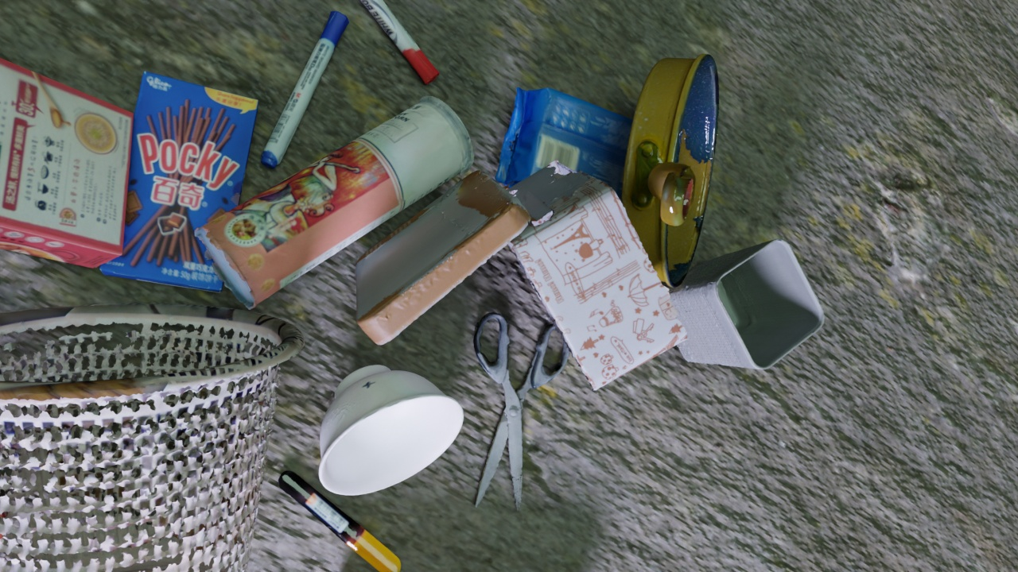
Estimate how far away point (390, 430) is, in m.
0.540
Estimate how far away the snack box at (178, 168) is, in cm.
56.1
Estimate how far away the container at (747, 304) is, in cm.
67.2
